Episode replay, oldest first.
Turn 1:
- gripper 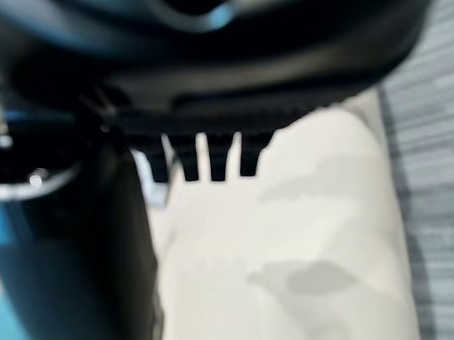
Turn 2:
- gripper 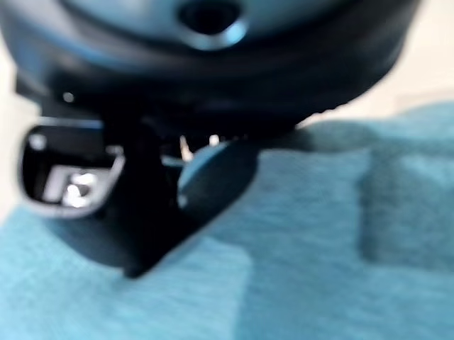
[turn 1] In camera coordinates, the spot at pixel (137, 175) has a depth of 8 cm.
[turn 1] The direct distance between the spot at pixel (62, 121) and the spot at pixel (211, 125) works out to 4 cm.
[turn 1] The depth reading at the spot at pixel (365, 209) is 26 cm.
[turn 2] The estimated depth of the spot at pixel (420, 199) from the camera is 8 cm.
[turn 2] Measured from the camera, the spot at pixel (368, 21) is 4 cm away.
